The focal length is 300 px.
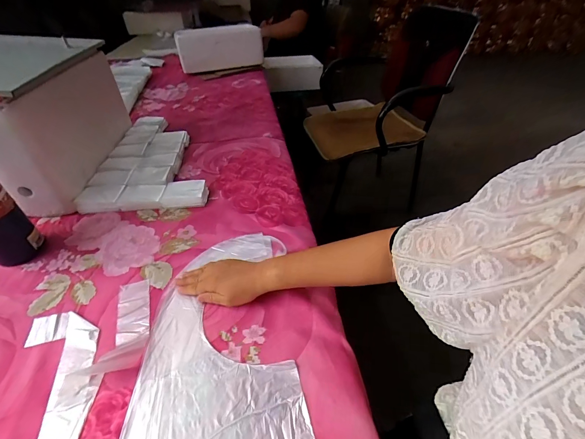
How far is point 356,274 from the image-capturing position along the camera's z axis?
415 millimetres

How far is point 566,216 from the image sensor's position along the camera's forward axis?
178mm

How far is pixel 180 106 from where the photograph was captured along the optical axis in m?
1.050

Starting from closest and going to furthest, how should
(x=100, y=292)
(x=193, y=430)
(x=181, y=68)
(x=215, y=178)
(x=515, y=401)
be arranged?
1. (x=515, y=401)
2. (x=193, y=430)
3. (x=100, y=292)
4. (x=215, y=178)
5. (x=181, y=68)

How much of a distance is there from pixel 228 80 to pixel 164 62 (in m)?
0.466

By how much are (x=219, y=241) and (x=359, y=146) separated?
96.4 centimetres

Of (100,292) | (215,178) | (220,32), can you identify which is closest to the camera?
(100,292)

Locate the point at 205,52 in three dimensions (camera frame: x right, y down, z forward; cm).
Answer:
(-35.3, -67.3, 119.4)

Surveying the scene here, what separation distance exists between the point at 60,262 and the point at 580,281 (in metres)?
0.675

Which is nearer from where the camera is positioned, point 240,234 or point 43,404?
point 43,404

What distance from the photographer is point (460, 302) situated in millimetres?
261

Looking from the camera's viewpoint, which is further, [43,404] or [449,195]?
[449,195]

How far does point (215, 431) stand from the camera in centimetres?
33.2

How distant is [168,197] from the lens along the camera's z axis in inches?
24.50

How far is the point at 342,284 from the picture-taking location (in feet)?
1.399

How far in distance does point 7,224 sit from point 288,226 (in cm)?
47.1

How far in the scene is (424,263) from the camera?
31.9 cm

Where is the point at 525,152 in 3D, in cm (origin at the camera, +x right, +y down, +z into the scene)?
(140.0, -39.9, 177.3)

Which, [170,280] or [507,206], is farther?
[170,280]

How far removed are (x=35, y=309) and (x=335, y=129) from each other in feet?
3.938

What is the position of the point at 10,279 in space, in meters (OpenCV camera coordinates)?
(-0.470, 0.100, 0.492)

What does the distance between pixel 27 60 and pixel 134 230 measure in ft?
1.666

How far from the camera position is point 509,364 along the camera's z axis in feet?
0.695
